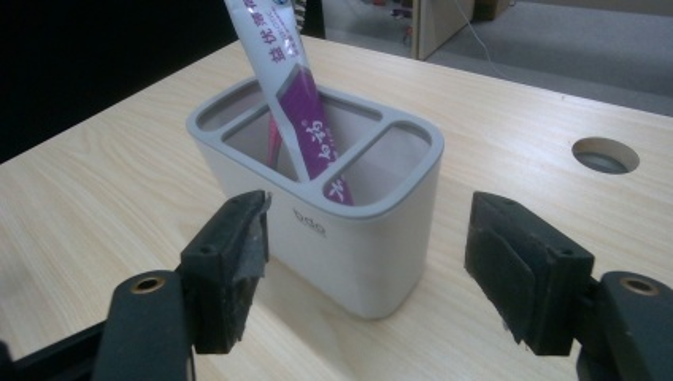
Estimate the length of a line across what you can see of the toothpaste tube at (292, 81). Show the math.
Actual span ≈ 3.1 cm
Edges: (262, 91), (312, 75)
Span in the image = √((312 − 262)² + (91 − 75)²) = 52 px
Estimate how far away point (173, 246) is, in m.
0.29
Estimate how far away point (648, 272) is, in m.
0.23
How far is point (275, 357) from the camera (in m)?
0.22
